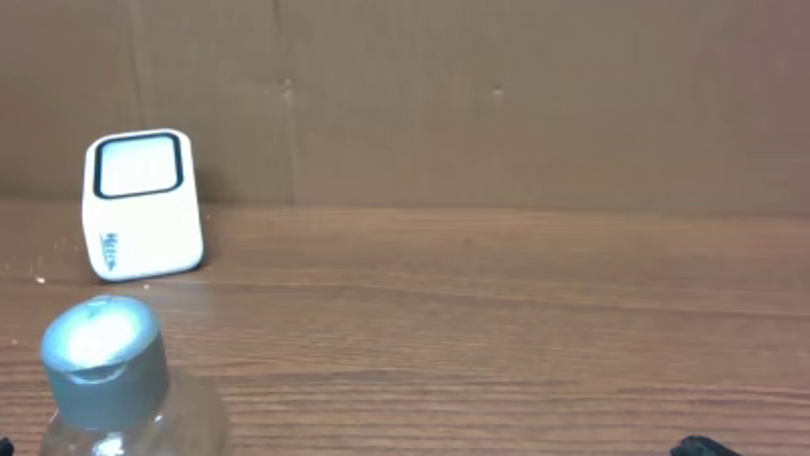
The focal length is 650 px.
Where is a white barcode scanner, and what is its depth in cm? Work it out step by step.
Position in the image: (143, 232)
Edge pixels: (83, 212), (195, 198)
Size in pixels = √((195 - 83)² + (212 - 198)²) = 113 px
Actual size ≈ 8.6 cm
Depth = focal length × actual size / size in pixels = 650 × 8.6 / 113 = 49.5 cm
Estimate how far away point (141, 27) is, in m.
0.608
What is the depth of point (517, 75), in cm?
56.8
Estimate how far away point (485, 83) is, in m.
0.575
